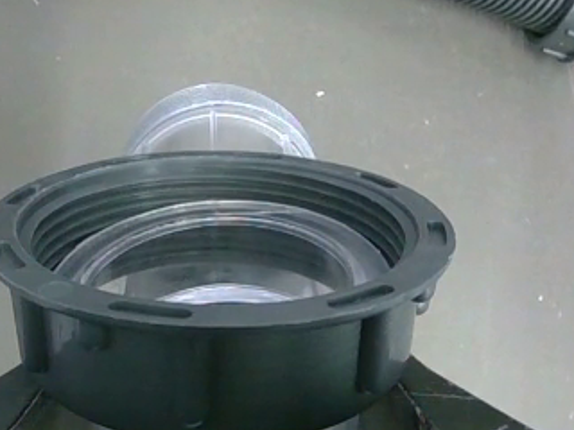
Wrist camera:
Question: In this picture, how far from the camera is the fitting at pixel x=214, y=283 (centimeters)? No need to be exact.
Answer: From the lens, the fitting at pixel x=214, y=283 is about 14 cm away.

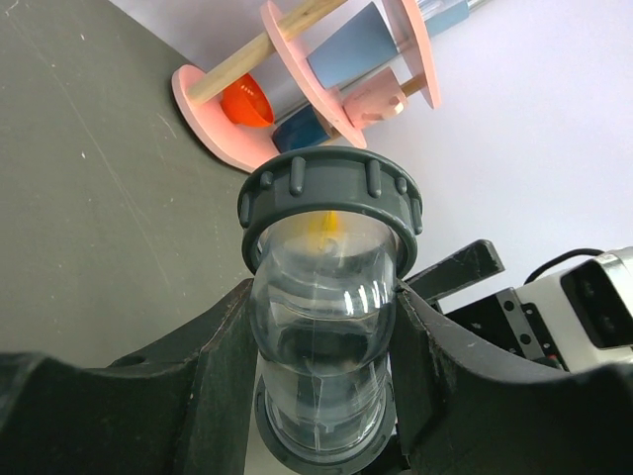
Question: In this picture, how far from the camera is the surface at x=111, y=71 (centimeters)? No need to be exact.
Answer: From the lens, the surface at x=111, y=71 is about 48 cm away.

